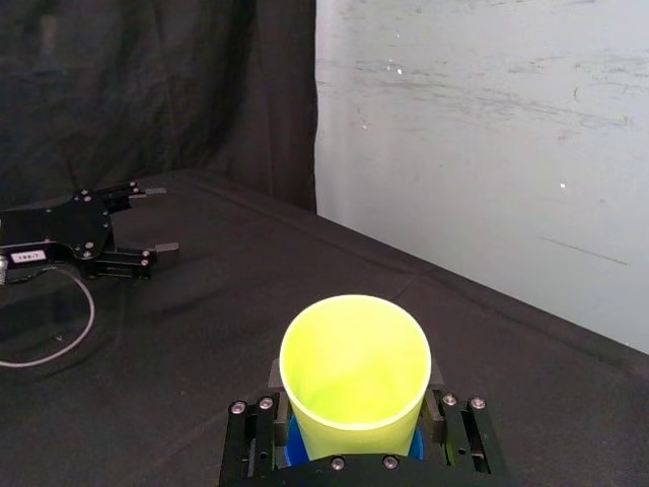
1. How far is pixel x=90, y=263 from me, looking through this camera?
311 millimetres from the camera.
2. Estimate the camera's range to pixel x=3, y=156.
Its depth is about 632 millimetres.
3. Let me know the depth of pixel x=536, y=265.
It's about 652 millimetres away.
